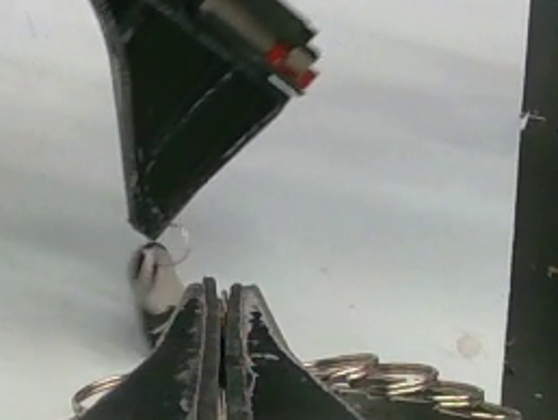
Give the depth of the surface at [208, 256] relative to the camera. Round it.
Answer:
around 40 centimeters
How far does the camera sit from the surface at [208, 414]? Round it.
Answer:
around 9 centimeters
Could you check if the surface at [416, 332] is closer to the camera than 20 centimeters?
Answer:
no
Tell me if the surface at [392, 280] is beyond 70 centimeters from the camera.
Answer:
no
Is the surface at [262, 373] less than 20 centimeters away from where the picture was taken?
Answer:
yes
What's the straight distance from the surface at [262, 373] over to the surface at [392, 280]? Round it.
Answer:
around 31 centimeters
